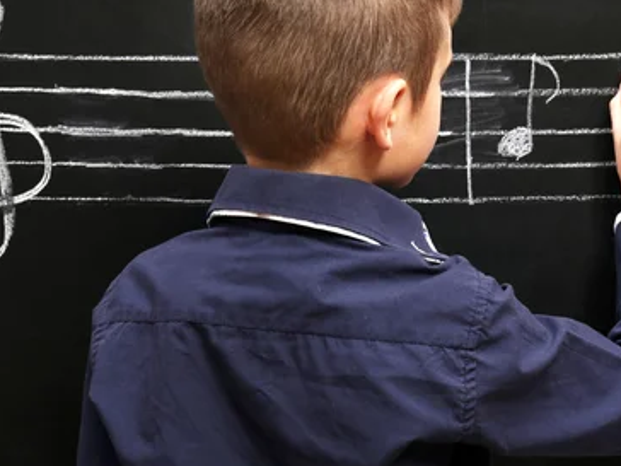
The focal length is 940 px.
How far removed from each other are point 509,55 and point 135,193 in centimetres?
45

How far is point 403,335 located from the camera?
74 cm

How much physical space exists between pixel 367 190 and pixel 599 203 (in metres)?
0.37

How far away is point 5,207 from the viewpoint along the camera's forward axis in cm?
111

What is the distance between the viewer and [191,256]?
31.4 inches

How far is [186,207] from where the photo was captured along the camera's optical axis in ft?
3.61

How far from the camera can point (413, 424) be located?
0.74 metres

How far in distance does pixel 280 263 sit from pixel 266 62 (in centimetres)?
16

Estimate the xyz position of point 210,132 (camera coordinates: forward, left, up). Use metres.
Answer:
(1.08, 0.11, 0.11)

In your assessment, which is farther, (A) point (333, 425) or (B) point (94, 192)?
(B) point (94, 192)

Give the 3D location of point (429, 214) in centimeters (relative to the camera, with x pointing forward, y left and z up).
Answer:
(107, -14, 2)

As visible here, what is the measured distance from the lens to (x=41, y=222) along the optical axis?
111cm

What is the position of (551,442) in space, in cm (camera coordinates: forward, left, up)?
(78, -20, -17)

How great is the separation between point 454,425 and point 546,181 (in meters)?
0.40

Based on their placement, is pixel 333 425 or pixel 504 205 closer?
pixel 333 425

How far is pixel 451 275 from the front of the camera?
76 centimetres

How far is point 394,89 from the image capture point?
2.54ft

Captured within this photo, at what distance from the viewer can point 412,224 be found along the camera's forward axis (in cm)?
83

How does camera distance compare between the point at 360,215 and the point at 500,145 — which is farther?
the point at 500,145

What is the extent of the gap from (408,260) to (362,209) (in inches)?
2.4

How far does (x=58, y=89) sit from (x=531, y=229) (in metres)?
0.56
